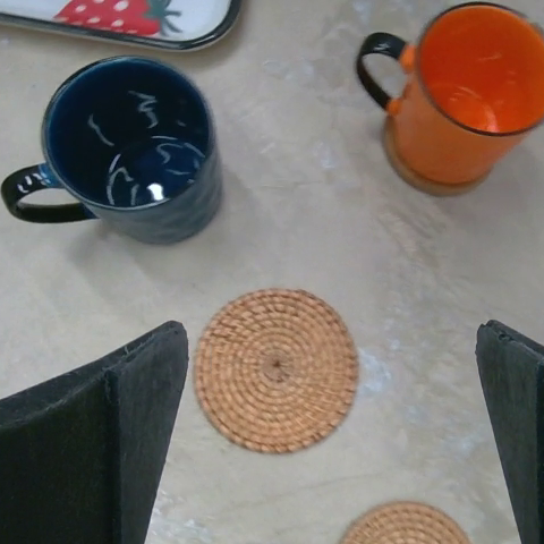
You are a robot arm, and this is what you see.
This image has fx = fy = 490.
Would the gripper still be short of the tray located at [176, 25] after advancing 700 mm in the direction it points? no
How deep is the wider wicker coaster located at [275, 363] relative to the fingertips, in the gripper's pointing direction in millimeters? 78 mm
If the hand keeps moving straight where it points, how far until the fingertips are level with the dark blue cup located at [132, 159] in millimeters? 187 mm
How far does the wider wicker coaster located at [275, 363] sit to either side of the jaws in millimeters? 38 mm left
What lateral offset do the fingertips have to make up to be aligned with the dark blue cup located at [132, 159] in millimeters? 135 mm left
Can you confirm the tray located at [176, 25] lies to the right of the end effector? no
